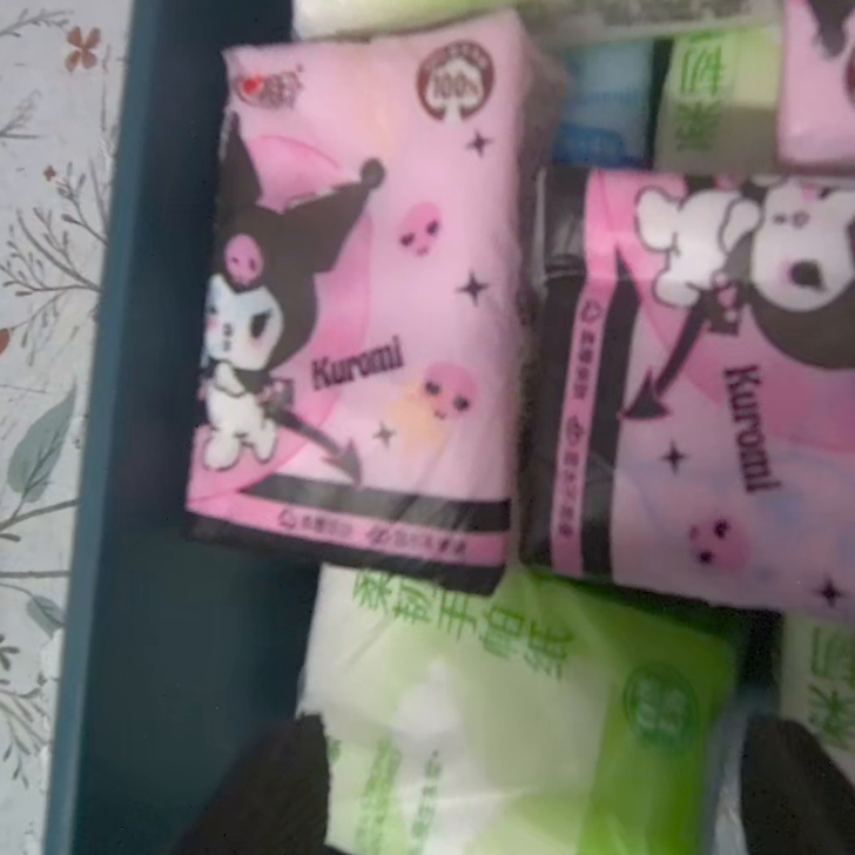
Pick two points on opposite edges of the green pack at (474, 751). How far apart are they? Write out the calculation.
True span ≈ 6.9 cm
Edge pixels: (303, 703), (704, 817)
Span in pixels = √((704 - 303)² + (817 - 703)²) = 417 px
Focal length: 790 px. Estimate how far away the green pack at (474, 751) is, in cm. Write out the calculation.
Distance from the camera = focal length · true span / span in pixels = 790 · 6.9 / 417 = 13.1 cm
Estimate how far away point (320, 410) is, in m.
0.11
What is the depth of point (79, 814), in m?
0.11
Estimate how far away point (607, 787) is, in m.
0.12
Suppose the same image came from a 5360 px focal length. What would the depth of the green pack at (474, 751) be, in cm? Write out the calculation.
Distance from the camera = focal length · true span / span in pixels = 5360 · 6.9 / 417 = 88.7 cm
